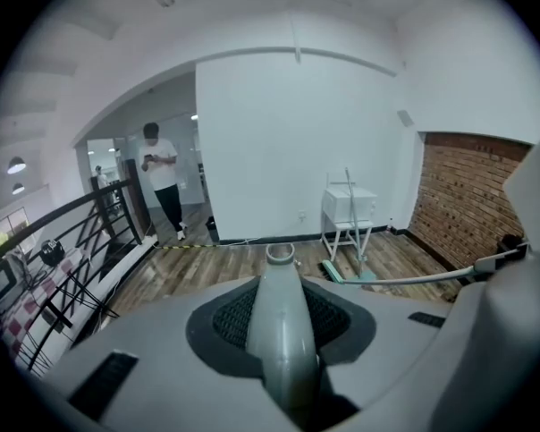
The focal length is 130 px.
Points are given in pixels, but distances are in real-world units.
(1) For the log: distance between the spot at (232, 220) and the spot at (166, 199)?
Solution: 1.03 m.
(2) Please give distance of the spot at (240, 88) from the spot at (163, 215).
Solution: 3.12 m.
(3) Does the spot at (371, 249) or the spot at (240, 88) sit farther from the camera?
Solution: The spot at (371, 249).
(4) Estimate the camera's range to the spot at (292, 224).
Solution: 1.56 m.
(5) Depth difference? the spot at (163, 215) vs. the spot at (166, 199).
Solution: 1.15 m.
